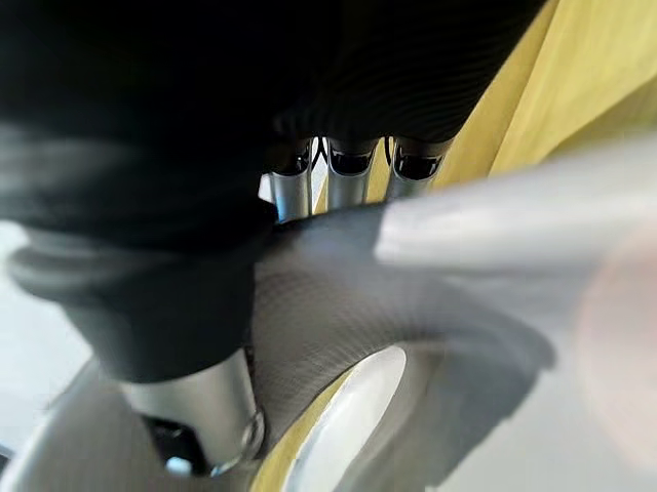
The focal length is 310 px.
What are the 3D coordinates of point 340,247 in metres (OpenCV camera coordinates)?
(0.005, -0.003, 0.077)

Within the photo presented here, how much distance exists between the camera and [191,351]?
0.059 metres

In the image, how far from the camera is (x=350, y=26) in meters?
0.044

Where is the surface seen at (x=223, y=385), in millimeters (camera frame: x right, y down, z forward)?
(-21, 27, 66)

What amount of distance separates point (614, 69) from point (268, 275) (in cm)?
11.7

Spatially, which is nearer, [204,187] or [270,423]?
[204,187]

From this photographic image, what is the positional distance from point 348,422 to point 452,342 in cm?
7.1

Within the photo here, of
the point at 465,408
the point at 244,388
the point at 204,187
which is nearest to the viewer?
the point at 204,187

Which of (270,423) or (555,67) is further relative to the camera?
(555,67)

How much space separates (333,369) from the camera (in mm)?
94

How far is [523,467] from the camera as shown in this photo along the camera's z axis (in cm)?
8.0

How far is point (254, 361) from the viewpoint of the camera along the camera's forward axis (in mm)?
78

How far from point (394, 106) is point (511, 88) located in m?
0.100

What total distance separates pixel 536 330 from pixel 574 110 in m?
0.073

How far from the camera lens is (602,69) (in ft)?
0.304

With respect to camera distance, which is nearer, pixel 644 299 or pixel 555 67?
pixel 644 299

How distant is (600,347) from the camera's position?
8.6 cm

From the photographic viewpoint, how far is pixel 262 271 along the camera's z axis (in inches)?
2.96

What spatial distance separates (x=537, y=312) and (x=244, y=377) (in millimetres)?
87

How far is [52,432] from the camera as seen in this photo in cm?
7.1

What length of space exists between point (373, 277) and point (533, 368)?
0.059m

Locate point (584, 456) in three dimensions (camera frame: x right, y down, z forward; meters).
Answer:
(0.064, 0.047, 0.073)

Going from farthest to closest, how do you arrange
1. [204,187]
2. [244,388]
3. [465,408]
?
[465,408] > [244,388] > [204,187]
